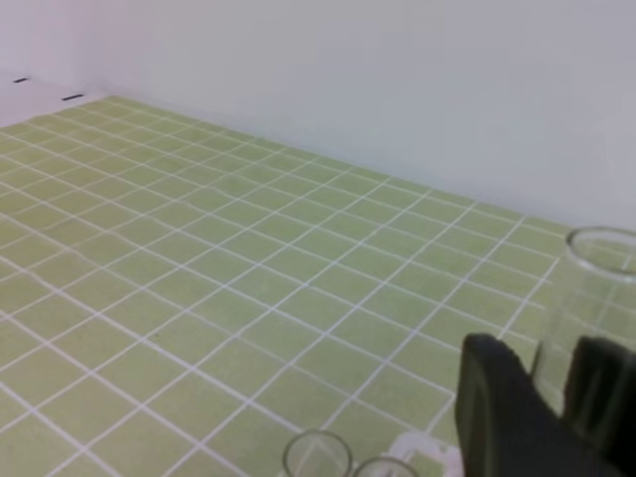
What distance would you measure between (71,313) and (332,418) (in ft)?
0.668

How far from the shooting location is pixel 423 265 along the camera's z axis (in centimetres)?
48.5

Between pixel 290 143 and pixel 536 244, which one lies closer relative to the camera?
pixel 536 244

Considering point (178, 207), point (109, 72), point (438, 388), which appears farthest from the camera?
point (109, 72)

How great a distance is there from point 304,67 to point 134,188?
22.1cm

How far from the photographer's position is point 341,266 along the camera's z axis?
18.98 inches

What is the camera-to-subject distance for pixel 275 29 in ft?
2.130

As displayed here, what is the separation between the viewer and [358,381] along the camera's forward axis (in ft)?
1.210

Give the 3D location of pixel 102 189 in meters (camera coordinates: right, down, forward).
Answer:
(-0.202, -0.066, 0.601)

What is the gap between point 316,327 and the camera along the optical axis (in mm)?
414

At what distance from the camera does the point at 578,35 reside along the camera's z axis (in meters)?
0.478

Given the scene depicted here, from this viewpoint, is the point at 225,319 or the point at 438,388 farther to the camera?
the point at 225,319

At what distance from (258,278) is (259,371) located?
0.106 m

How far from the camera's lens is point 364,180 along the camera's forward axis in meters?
0.630

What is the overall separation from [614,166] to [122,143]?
1.699ft

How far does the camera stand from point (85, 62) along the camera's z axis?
87.8cm

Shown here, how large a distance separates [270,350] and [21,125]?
549mm

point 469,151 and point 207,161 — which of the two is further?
point 207,161

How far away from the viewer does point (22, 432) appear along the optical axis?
33.0cm

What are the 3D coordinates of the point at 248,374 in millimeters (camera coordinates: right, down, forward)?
(-36, 73, 373)

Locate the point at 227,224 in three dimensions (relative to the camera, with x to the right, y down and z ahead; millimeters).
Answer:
(-72, -28, 542)

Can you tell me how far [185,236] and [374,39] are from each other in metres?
0.263

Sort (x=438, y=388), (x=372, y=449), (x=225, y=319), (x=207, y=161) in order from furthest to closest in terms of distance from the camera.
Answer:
(x=207, y=161) → (x=225, y=319) → (x=438, y=388) → (x=372, y=449)
